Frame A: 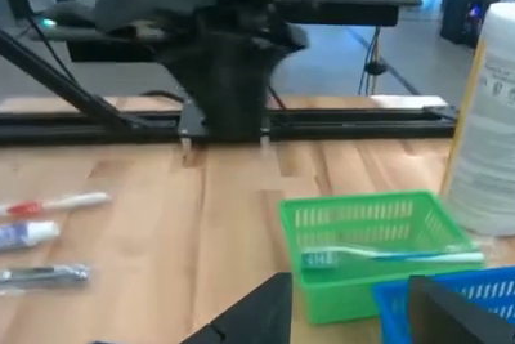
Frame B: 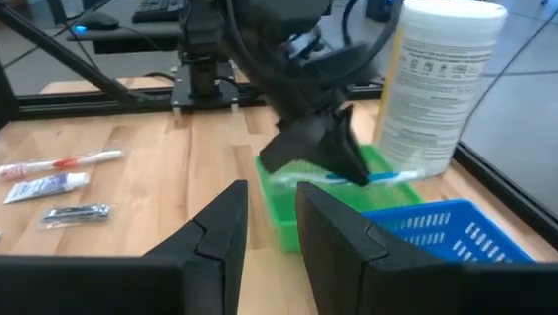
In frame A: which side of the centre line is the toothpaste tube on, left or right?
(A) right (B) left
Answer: (B) left
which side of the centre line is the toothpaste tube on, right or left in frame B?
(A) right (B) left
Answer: (B) left
